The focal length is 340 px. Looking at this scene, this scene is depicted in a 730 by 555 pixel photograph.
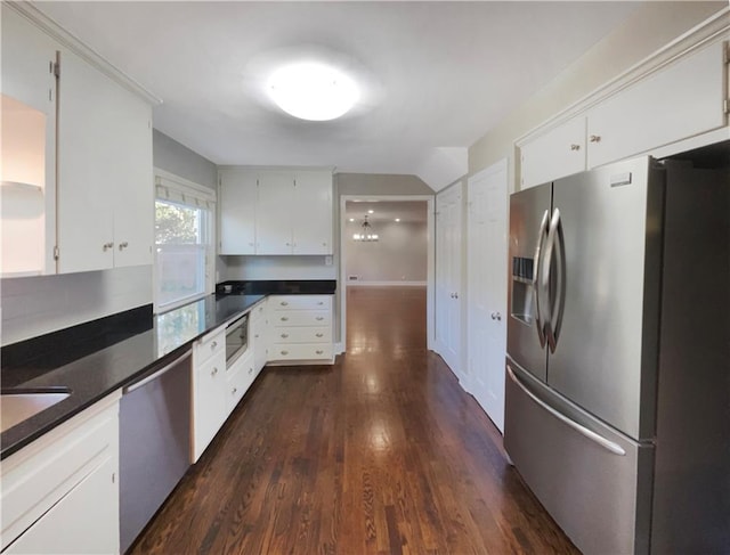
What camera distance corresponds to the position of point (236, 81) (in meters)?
1.94

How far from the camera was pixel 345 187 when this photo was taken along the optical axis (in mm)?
4496

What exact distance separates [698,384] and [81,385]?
2272 mm

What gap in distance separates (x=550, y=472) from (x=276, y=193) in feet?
12.1

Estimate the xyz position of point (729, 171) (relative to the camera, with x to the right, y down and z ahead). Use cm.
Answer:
(125, -36, 119)

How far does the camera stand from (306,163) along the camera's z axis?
3.94 metres

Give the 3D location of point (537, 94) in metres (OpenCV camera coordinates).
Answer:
(1.06, -1.13, 2.12)

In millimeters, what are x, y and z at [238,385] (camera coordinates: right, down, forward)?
(-1071, 920, 2930)

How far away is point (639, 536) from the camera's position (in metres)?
1.23

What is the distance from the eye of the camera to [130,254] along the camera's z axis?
1922 millimetres

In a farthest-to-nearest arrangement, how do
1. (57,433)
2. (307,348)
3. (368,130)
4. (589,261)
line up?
(307,348) > (368,130) > (589,261) > (57,433)

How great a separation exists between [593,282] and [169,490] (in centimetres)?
232

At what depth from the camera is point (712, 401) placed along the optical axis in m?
1.21

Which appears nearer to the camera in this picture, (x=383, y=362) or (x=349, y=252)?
(x=383, y=362)

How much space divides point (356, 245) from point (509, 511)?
11.2 m

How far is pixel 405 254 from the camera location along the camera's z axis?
41.6 feet

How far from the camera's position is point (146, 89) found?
2.00 m

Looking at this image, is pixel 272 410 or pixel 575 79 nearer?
pixel 575 79

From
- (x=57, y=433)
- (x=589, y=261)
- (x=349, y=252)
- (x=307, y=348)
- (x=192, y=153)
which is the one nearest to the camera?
(x=57, y=433)

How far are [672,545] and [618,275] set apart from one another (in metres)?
0.99

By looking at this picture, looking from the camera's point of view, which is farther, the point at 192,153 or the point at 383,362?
the point at 383,362

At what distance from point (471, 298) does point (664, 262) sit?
83.8 inches

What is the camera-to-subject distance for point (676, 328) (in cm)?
120
